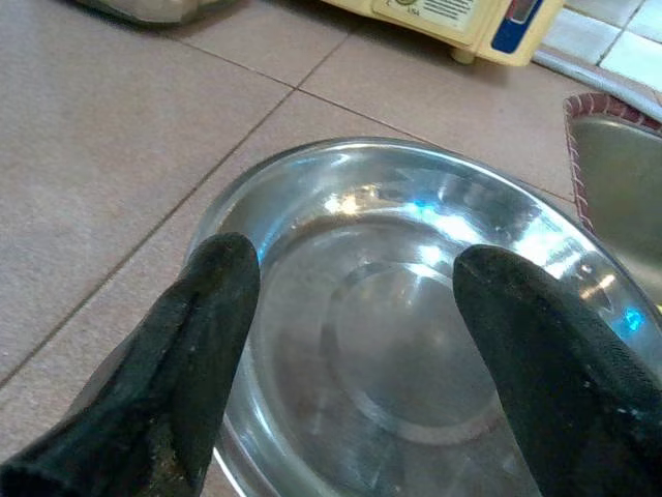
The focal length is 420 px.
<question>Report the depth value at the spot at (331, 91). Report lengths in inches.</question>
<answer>around 10.0 inches</answer>
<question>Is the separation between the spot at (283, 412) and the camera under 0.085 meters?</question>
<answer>no</answer>
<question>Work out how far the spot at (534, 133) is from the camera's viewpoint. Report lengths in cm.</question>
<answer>around 28.8 centimeters</answer>
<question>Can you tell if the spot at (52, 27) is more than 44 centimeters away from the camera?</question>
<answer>no</answer>
